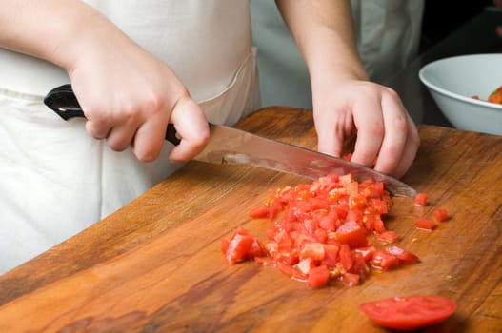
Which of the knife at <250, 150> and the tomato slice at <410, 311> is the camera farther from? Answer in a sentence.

Of the knife at <250, 150> and the tomato slice at <410, 311>, the more remote from the camera is the knife.

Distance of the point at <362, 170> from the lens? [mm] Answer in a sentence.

From the look of it, the point at <362, 170> is 950 mm from the camera.

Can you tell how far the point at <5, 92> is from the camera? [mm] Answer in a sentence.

The point at <5, 92> appears at a camera distance of 935 mm.

